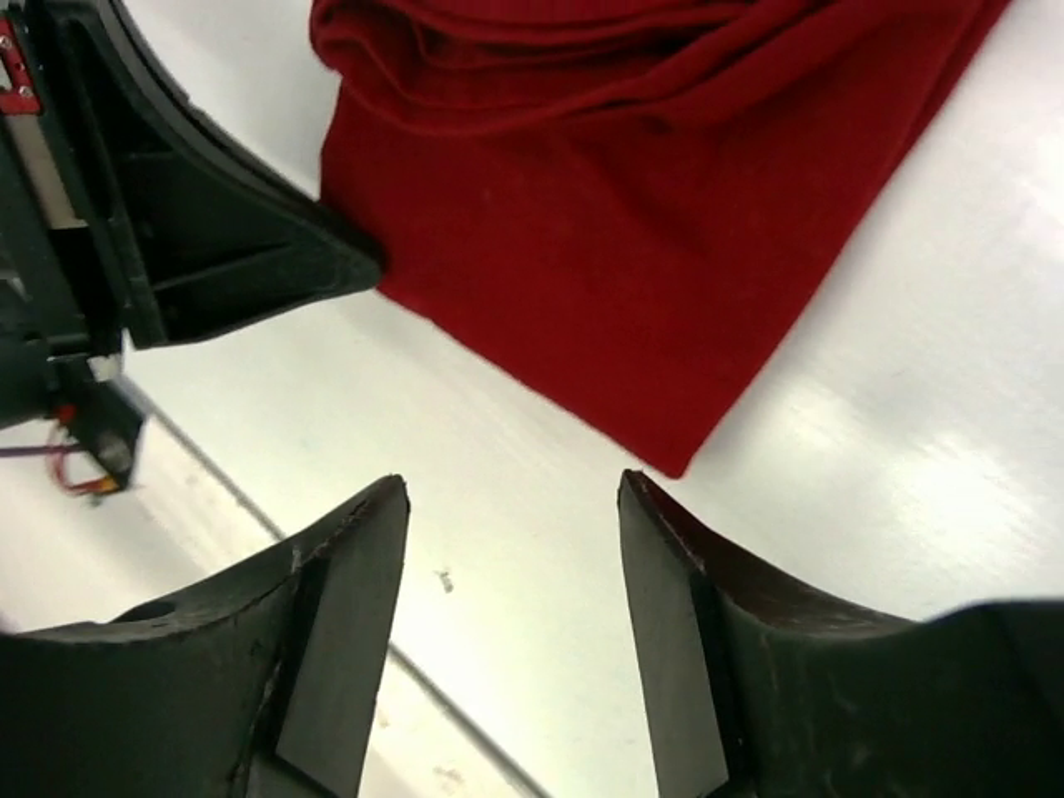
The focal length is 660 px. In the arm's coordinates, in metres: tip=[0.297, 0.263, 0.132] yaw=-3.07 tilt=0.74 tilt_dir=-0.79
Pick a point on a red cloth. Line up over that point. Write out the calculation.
Red cloth: at (615, 190)
Where the gripper would land: (652, 388)
Offset right in the image: about -0.015 m
Offset up in the image: about 0.062 m
Image right, in the arm's axes = (cos(yaw), sin(yaw)) = (cos(-3.07), sin(-3.07)) = (-0.997, -0.072)
Image up, in the arm's axes = (-sin(yaw), cos(yaw)) = (0.072, -0.997)
Move = offset right * image right + offset up * image up = -0.015 * (-0.997, -0.072) + 0.062 * (0.072, -0.997) = (0.019, -0.061) m
Target = tip + move = (0.297, 0.263) + (0.019, -0.061) = (0.316, 0.202) m
Length of the move = sqrt(0.019^2 + (-0.061)^2) = 0.064 m
Lined up before moving (within 0.02 m)? 0.064 >= 0.02, so no
